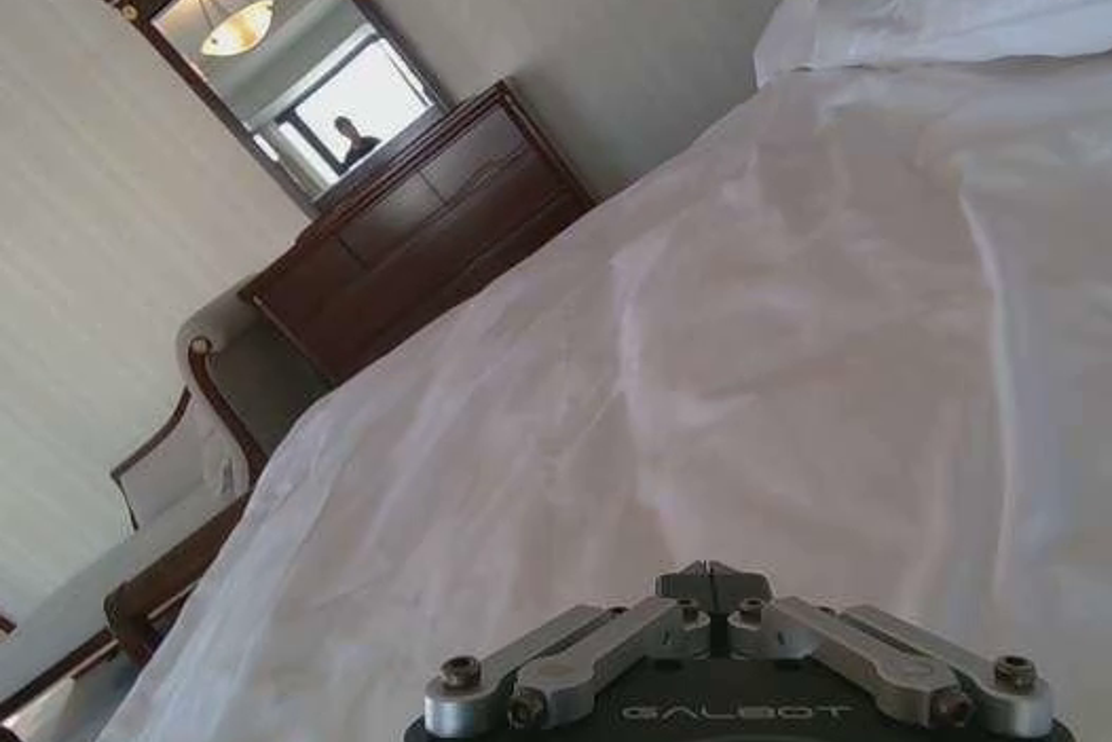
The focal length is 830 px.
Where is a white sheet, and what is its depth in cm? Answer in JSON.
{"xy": [975, 349], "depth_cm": 41.0}
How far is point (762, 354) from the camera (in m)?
0.527
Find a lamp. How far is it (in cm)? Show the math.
Pixel: (233, 30)
Endpoints: (204, 15), (271, 15)
Apparent size = 271 - 204 = 67 px
True size: about 22.5 cm
Distance = focal length * true size / apparent size = 830 * 22.5 / 67 = 278.7 cm
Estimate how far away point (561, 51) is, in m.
3.037
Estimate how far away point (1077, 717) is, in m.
0.249
